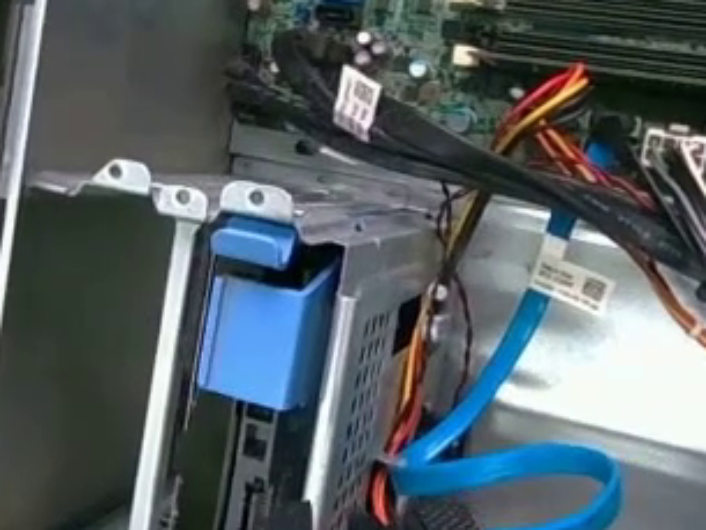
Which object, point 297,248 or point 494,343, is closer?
point 297,248

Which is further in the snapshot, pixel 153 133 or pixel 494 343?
pixel 494 343

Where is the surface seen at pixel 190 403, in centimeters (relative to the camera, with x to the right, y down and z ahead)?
(-3.7, 3.2, 21.3)

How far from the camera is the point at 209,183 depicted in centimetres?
21.5

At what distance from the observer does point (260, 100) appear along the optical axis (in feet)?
0.98

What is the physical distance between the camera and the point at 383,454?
0.881 feet

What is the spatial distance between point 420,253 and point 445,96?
0.08 meters

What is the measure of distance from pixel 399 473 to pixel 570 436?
0.10 meters

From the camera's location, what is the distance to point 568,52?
0.30 metres

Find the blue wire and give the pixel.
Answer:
[496,369]

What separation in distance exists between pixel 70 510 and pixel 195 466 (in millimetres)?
91

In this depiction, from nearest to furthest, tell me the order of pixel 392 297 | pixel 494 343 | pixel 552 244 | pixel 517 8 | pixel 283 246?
pixel 283 246
pixel 392 297
pixel 552 244
pixel 517 8
pixel 494 343

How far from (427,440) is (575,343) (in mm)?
86

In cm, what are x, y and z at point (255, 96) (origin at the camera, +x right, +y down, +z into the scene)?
(-3.2, -5.6, 30.0)

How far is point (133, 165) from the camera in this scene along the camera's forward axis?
20.6 cm

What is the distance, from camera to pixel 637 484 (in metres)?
0.33

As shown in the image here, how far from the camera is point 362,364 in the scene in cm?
23.1

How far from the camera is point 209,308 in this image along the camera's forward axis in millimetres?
205
